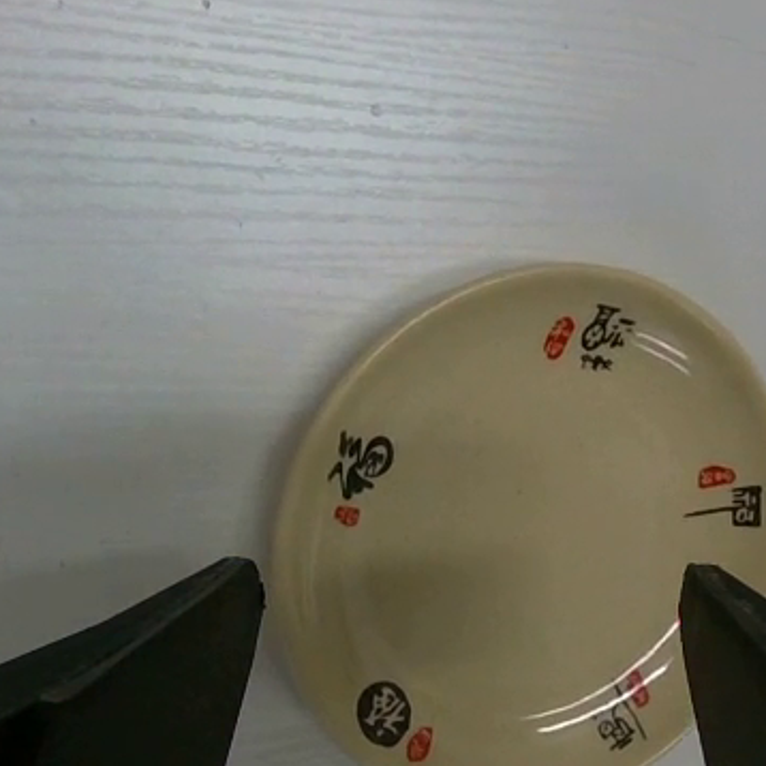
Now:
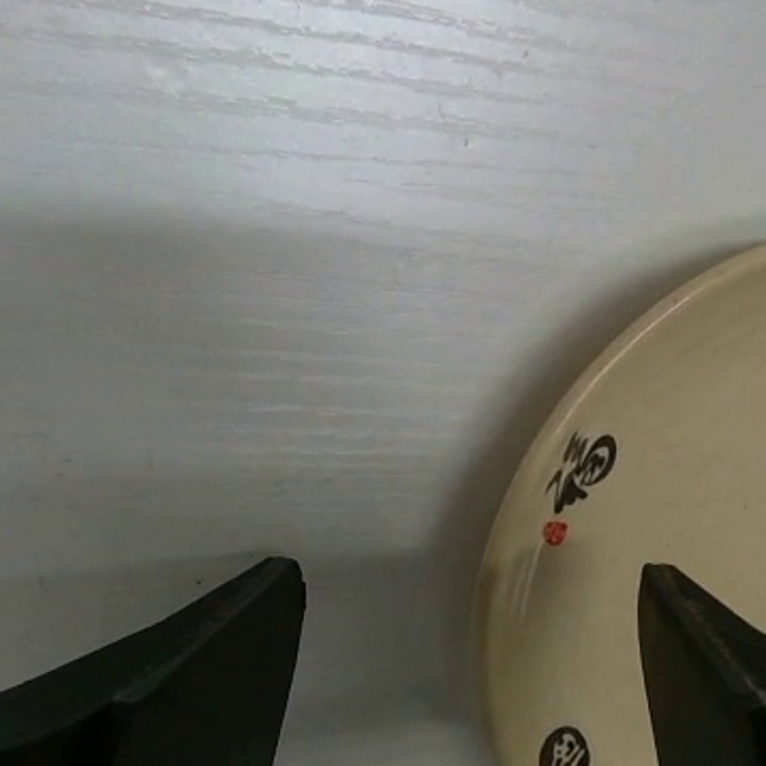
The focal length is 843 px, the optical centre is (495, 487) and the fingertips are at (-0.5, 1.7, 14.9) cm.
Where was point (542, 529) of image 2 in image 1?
[334, 512]
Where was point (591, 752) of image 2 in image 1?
[412, 704]
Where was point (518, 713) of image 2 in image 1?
[329, 666]
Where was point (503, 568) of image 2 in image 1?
[299, 545]
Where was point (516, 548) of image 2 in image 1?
[308, 528]
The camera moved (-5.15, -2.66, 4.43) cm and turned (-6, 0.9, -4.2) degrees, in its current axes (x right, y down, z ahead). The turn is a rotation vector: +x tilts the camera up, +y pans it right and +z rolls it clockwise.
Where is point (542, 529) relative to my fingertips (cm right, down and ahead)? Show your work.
Same point in image 1: (334, 512)
Lens distortion: small
Corrected for the turn = (334, 512) rotated by (6, -0.9, 4.2) degrees = (322, 411)
Disparity in x = 322 - 542 = -220 px
Pixels from centre = 322 - 495 = -173 px
Depth = (focal length * move right - pixels from centre * move ahead) / disparity = (843 * (-5.15) - (-173) * 4.43) / (-220) = (-4341.45 - (-766.39)) / (-220) = -3575.06 / (-220) = 16.3 cm
Right of the camera = (x - centre x) * depth / focal length = (542 - 495) * 16.3 / 843 = 0.9 cm
Down from the camera = (y - centre y) * depth / focal length = (529 - 487) * 16.3 / 843 = 0.8 cm
From the fingertips = (right, down, depth) - fingertips = (0.9, 0.8, 16.3) - (-0.5, 1.7, 14.9) = (1.4, -0.9, 1.4) cm
If I closed now, would that point be between the fingertips? maybe
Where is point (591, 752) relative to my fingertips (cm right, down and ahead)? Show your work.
Same point in image 1: (412, 704)
Lens distortion: small
Corrected for the turn = (412, 704) rotated by (6, -0.9, 4.2) degrees = (388, 605)
Disparity in x = 388 - 591 = -203 px
Pixels from centre = 388 - 495 = -107 px
Depth = (focal length * move right - pixels from centre * move ahead) / disparity = (843 * (-5.15) - (-107) * 4.43) / (-203) = (-4341.45 - (-474.01)) / (-203) = -3867.44 / (-203) = 19.1 cm
Right of the camera = (x - centre x) * depth / focal length = (591 - 495) * 19.1 / 843 = 2.2 cm
Down from the camera = (y - centre y) * depth / focal length = (752 - 487) * 19.1 / 843 = 6.0 cm
From the fingertips = (right, down, depth) - fingertips = (2.2, 6.0, 19.1) - (-0.5, 1.7, 14.9) = (2.7, 4.3, 4.2) cm
If I closed now, would that point be between the fingertips? no
